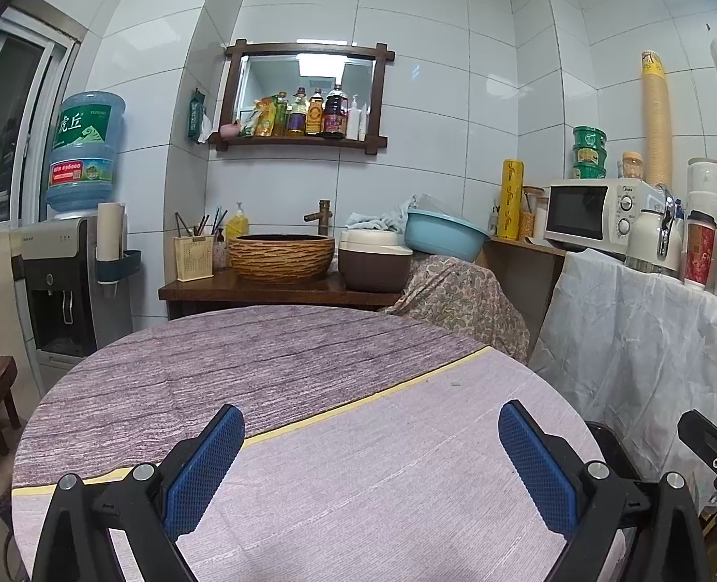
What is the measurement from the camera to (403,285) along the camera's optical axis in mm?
997

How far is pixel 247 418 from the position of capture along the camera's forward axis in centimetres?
32.7

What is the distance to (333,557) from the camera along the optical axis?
16.8 cm

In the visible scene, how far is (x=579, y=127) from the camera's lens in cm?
89.2

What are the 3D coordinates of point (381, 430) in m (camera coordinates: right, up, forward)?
(0.025, -0.156, 0.331)

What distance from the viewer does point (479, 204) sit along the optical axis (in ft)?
4.685

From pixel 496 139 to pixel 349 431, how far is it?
1548 mm

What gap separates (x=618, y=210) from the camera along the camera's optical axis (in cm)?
70.1

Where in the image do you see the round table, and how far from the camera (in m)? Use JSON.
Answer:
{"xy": [319, 485], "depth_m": 0.242}

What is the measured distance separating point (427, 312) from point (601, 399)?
0.600 m

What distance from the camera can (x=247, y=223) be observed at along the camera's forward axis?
1.290 meters

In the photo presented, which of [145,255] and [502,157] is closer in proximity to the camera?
[145,255]

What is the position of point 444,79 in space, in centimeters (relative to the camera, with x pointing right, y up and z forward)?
(39.9, 104.1, 126.1)

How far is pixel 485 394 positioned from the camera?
41.4 centimetres

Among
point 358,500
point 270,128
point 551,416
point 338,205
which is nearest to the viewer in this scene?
point 358,500

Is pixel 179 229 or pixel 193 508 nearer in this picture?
pixel 193 508

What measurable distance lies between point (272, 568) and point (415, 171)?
145.3 cm

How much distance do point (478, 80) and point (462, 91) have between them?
0.129m
